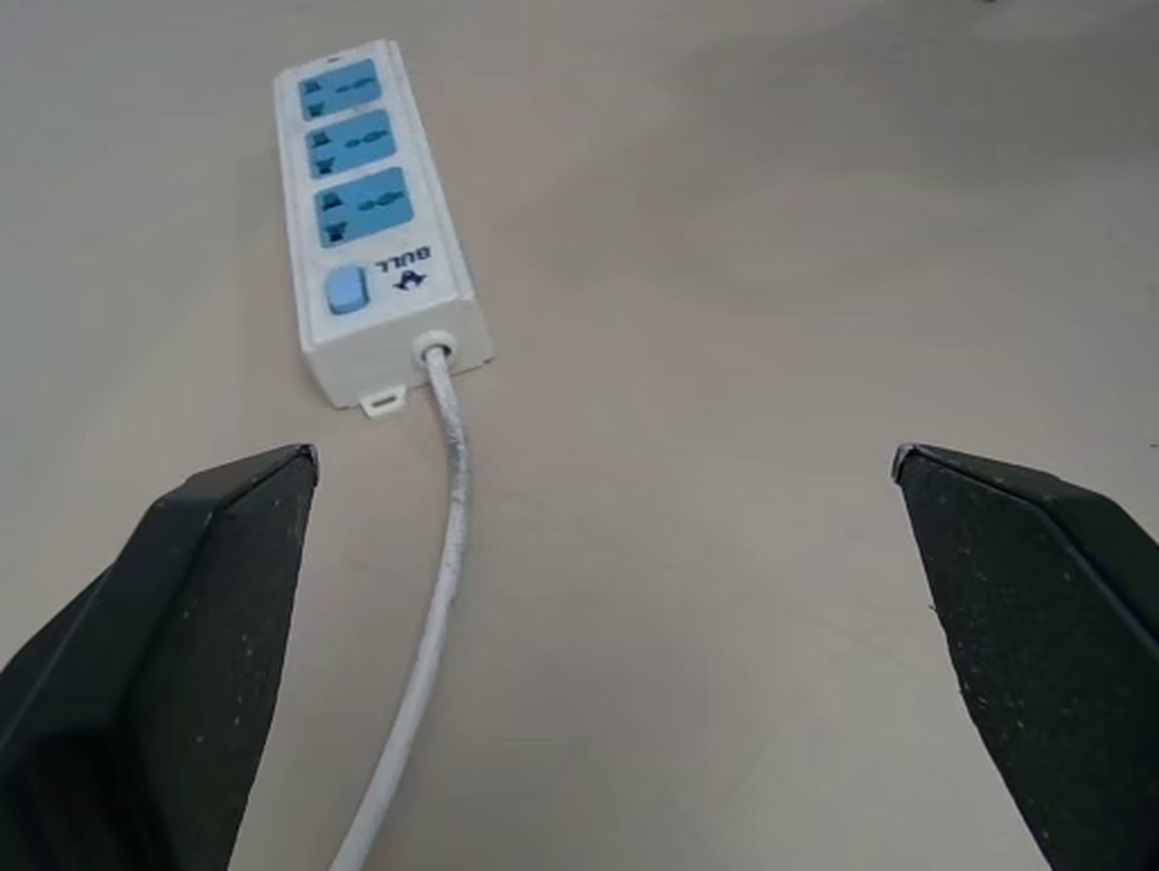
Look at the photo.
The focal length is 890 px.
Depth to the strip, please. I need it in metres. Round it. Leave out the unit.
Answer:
0.29
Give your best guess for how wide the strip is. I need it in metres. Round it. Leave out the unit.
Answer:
0.05
